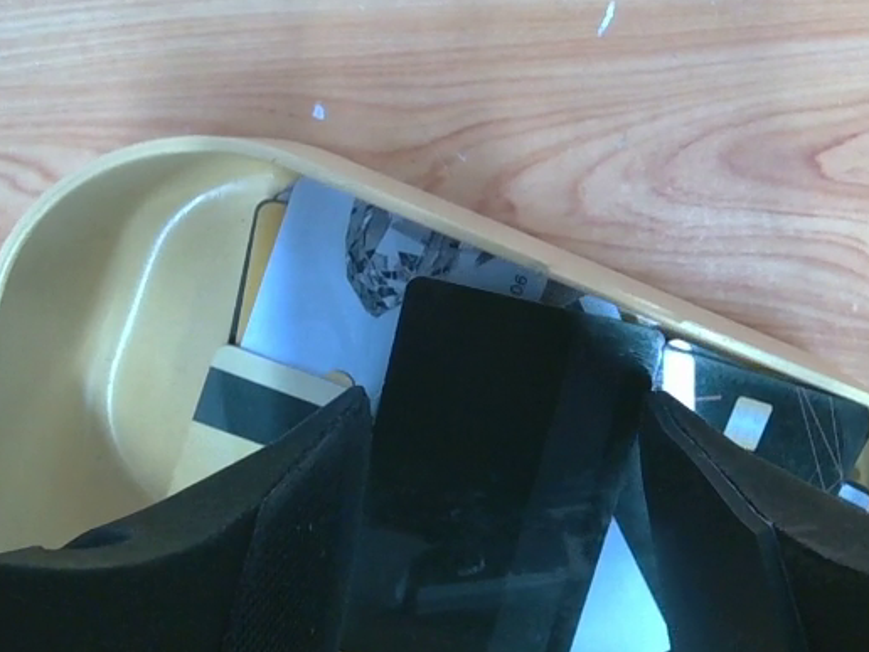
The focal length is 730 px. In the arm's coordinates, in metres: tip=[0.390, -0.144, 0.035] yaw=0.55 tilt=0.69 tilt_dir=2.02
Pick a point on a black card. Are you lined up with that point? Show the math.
Black card: pixel (480, 467)
Going straight down, the gripper lands at: (512, 403)
Offset right in the picture ~ -0.006 m
Offset up in the picture ~ -0.014 m
Picture right, in the arm's axes = (cos(yaw), sin(yaw)) = (cos(0.55), sin(0.55)) = (0.853, 0.523)
Picture up, in the arm's axes = (-sin(yaw), cos(yaw)) = (-0.523, 0.853)
Move = offset right * picture right + offset up * picture up = -0.006 * (0.853, 0.523) + (-0.014) * (-0.523, 0.853) = (0.002, -0.015) m
Target = tip + move = (0.390, -0.144) + (0.002, -0.015) = (0.392, -0.159) m
Distance to move = sqrt(0.002**2 + (-0.015)**2) = 0.015 m
Lined up (within 0.02 m)? 0.015 < 0.02, so yes
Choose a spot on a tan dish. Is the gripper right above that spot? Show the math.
Tan dish: pixel (76, 322)
Going straight down, the gripper lands at: (512, 403)
Offset right in the picture ~ -0.093 m
Offset up in the picture ~ 0.013 m
Picture right, in the arm's axes = (cos(yaw), sin(yaw)) = (cos(0.55), sin(0.55)) = (0.853, 0.523)
Picture up, in the arm's axes = (-sin(yaw), cos(yaw)) = (-0.523, 0.853)
Move = offset right * picture right + offset up * picture up = -0.093 * (0.853, 0.523) + 0.013 * (-0.523, 0.853) = (-0.086, -0.038) m
Target = tip + move = (0.390, -0.144) + (-0.086, -0.038) = (0.304, -0.182) m
Distance to move = sqrt((-0.086)**2 + (-0.038)**2) = 0.094 m
Lined up (within 0.02 m)? 0.094 >= 0.02, so no
